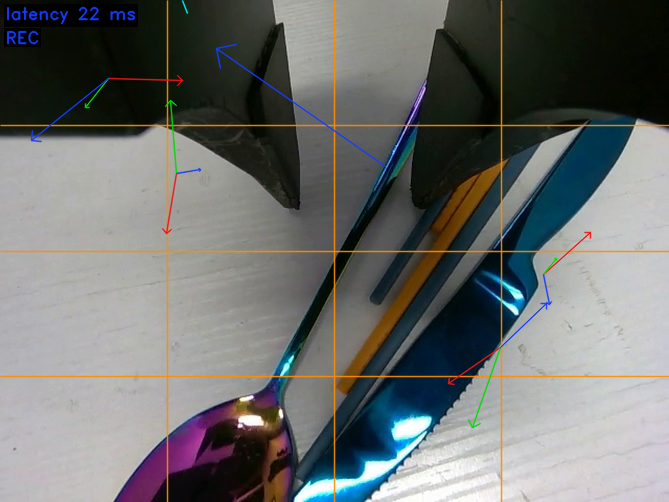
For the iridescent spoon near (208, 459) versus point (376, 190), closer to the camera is the iridescent spoon near (208, 459).
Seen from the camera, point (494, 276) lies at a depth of 13.5 centimetres.
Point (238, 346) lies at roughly 13.1 centimetres from the camera.
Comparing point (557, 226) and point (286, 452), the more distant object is point (557, 226).
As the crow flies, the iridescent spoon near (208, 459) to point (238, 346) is 3.3 centimetres.
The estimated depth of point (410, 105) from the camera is 17.2 centimetres.
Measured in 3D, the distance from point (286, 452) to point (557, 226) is 11.5 centimetres.
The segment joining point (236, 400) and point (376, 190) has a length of 8.5 centimetres.
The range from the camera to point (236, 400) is 12.1 centimetres.
